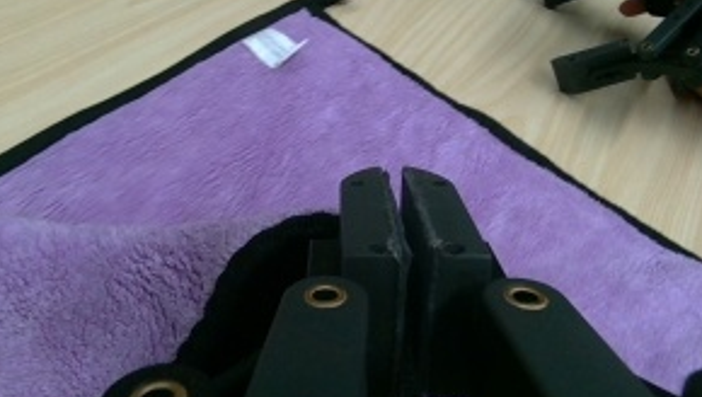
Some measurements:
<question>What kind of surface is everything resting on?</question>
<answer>A light wood-grain surface</answer>
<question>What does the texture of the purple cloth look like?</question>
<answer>The purple cloth looks soft and fluffy, with a short plush pile.</answer>
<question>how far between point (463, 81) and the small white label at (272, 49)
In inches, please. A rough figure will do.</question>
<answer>roughly 4 in</answer>
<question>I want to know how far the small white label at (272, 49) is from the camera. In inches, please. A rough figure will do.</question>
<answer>Around 10 in.</answer>
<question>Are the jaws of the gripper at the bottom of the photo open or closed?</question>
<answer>Nearly fully closed</answer>
